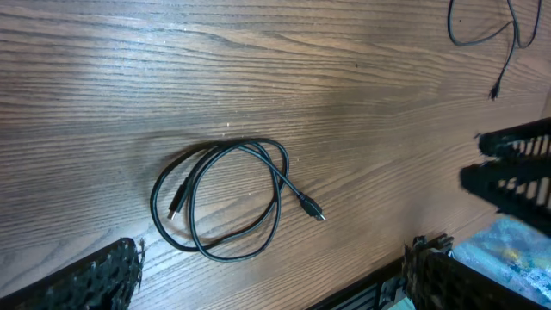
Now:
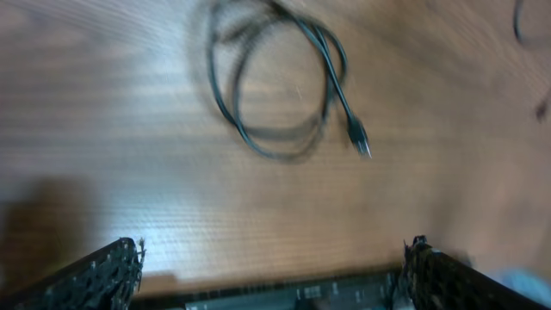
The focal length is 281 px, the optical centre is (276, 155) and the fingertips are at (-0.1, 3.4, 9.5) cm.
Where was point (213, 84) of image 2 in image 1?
[164, 233]
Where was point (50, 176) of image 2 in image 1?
out of view
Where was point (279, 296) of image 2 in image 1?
out of view
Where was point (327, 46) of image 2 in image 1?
[265, 150]
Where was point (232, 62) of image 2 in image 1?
[182, 203]
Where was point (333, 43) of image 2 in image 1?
[271, 143]
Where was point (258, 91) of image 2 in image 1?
[214, 211]
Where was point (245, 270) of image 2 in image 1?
out of view
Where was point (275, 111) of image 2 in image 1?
[234, 218]
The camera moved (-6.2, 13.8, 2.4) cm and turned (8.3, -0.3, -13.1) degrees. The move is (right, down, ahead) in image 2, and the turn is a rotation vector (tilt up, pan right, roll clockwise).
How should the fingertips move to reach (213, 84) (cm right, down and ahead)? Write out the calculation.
In image 1: (164, 233)
Lens distortion: small
Corrected for the turn = (164, 233) rotated by (-8.3, 0.3, 13.1) degrees = (140, 249)
Shift in y = 249 - 84 = 165 px
Pixels from centre = 249 - 155 = 94 px
Depth = (focal length · move down - pixels from centre · move ahead) / shift = (281 · 13.8 - 94 · 2.4) / 165 = (3877.8 - 225.6) / 165 = 3652.2 / 165 = 22.1 cm
Right of the camera = (x - centre x) · depth / focal length = (213 - 276) · 22.1 / 281 = -5.0 cm
Down from the camera = (y - centre y) · depth / focal length = (84 - 155) · 22.1 / 281 = -5.6 cm
From the fingertips = (right, down, depth) - fingertips = (-5.0, -5.6, 22.1) - (-0.1, 3.4, 9.5) = (-4.9, -9.0, 12.6) cm
Between the fingers? no
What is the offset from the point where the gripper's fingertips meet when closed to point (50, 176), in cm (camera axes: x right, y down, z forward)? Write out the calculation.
In image 1: out of view, so can't triangulate
Depth ≈ 19.1 cm
Right of the camera ≈ -15.6 cm
Down from the camera ≈ 1.4 cm
From the fingertips = (right, down, depth) - fingertips = (-15.6, 1.4, 19.1) - (-0.1, 3.4, 9.5) = (-15.5, -2.0, 9.6) cm
Between the fingers? no
